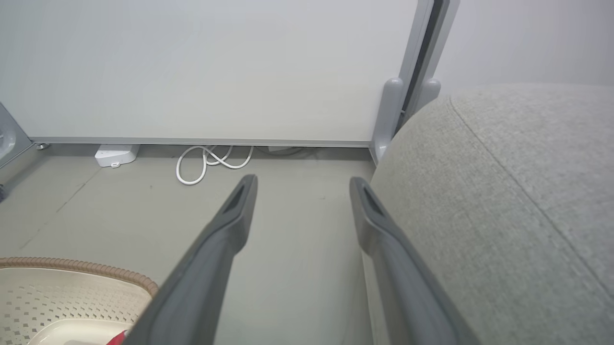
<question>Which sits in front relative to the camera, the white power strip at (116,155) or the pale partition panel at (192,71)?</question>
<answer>The pale partition panel.</answer>
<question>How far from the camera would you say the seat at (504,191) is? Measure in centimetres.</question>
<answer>About 12.9 cm.</answer>
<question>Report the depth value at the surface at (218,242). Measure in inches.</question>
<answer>About 2.9 in.</answer>
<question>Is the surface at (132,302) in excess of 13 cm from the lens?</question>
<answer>Yes.</answer>
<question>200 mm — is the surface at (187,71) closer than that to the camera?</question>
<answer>No.</answer>
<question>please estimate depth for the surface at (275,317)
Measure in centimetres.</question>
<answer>About 37.1 cm.</answer>
